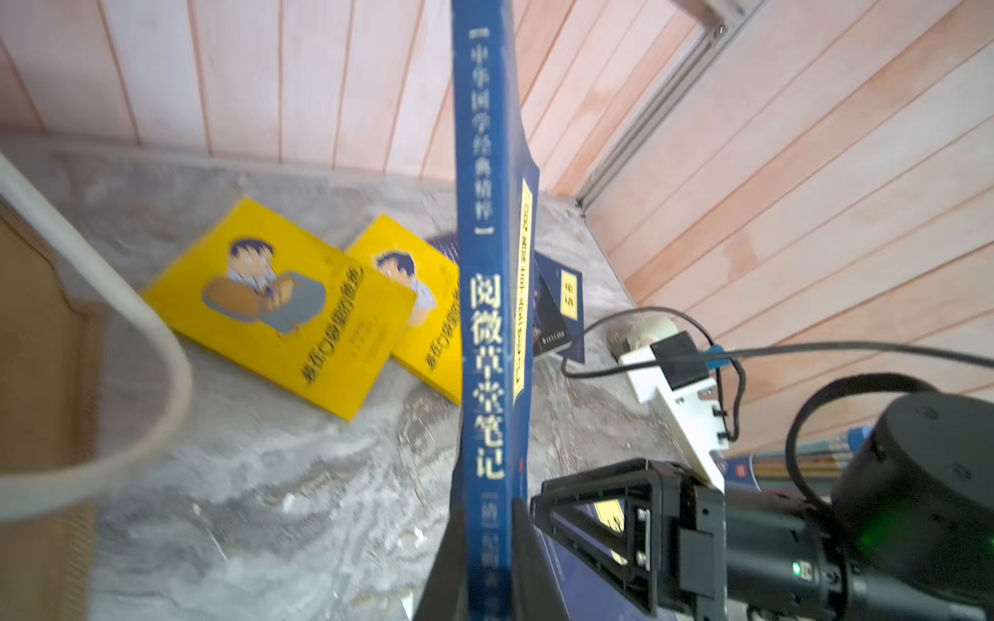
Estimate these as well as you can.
To turn away from the yellow cartoon book @ 264,294, should the wrist camera pan left or right?
Answer:
right
Which of the yellow cartoon book @ 264,294 or the navy book @ 481,70 could a straight wire from the camera reach only using the longer length?
Answer:
the yellow cartoon book
If the arm drove the camera straight at either of the yellow cartoon book @ 264,294 or the navy book @ 481,70 at the same speed, which would leave more time to stop before impact?
Answer:
the yellow cartoon book
A person stands opposite the camera, facing it. Is 'reach right from the navy book @ 481,70' the right advice for getting the yellow cartoon book @ 264,294?
Answer:
yes
